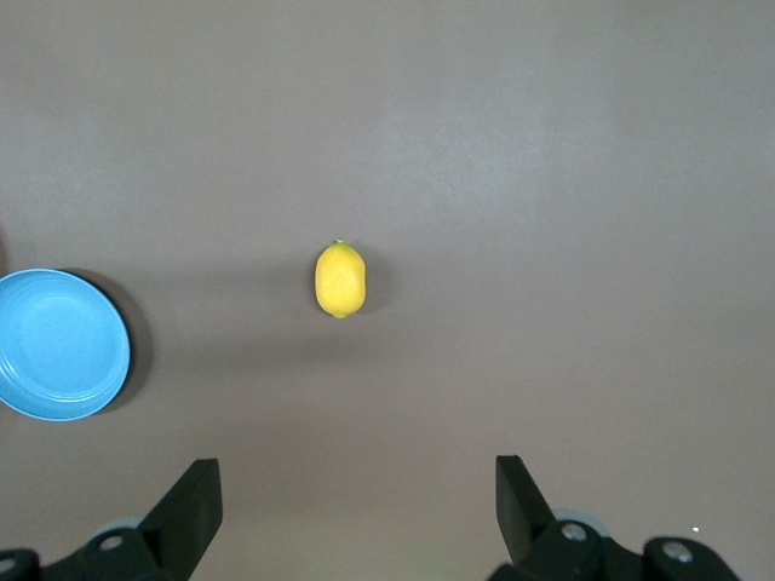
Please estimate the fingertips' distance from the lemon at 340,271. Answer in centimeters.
38
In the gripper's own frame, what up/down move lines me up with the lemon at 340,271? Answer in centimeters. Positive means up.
4
